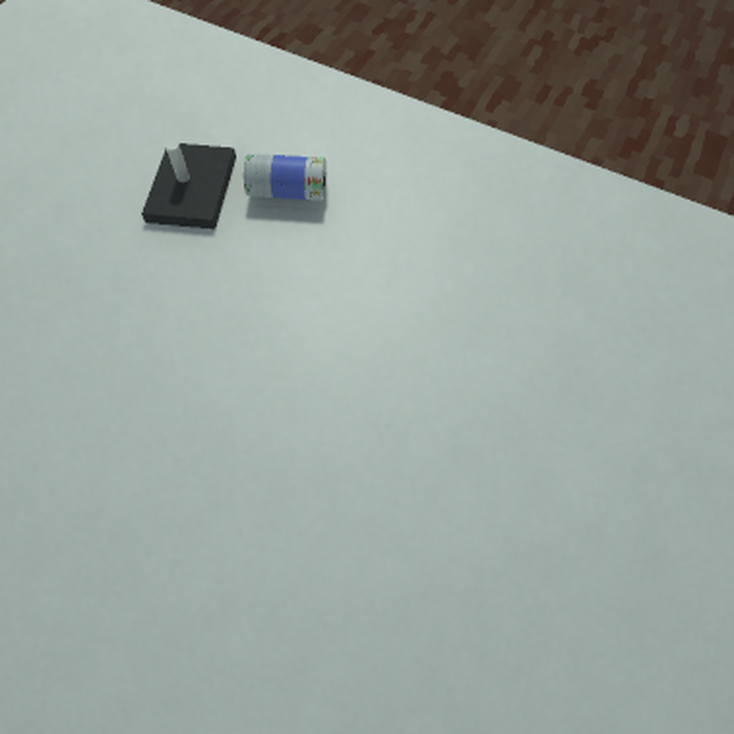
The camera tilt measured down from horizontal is 63°.
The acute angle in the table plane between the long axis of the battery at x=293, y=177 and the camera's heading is 87°.
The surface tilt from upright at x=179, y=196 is 90°.
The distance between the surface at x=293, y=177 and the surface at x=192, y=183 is 8.5cm.
